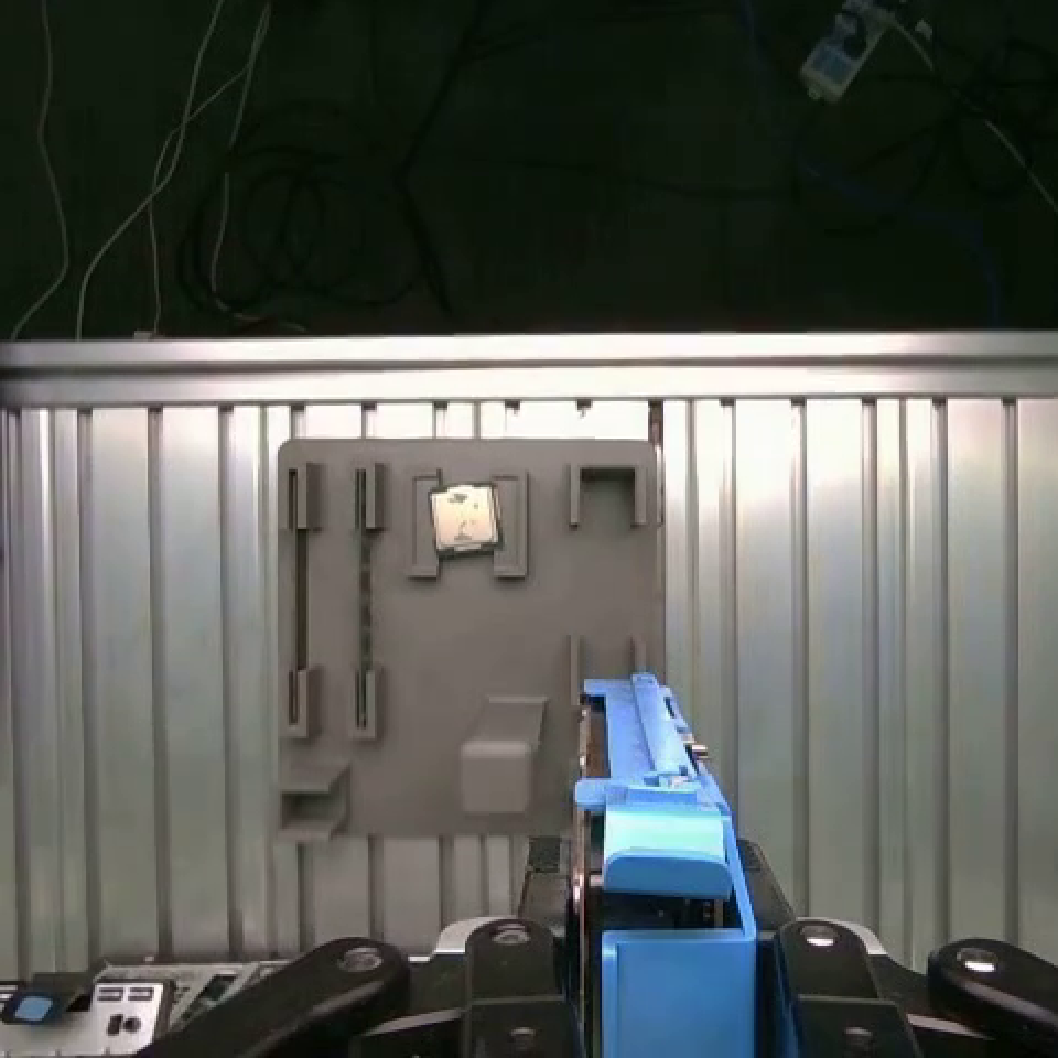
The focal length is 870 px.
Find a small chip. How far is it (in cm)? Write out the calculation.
Position in the image: (466, 508)
Endpoints: (432, 522), (500, 515)
Span in pixels = √((500 - 432)² + (522 - 515)²) = 68 px
Physical span ≈ 3.7 cm
Depth = focal length × physical span / span in pixels = 870 × 3.7 / 68 = 47.3 cm
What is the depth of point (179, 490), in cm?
48.4
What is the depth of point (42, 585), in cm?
48.4
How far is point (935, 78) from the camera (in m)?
1.32
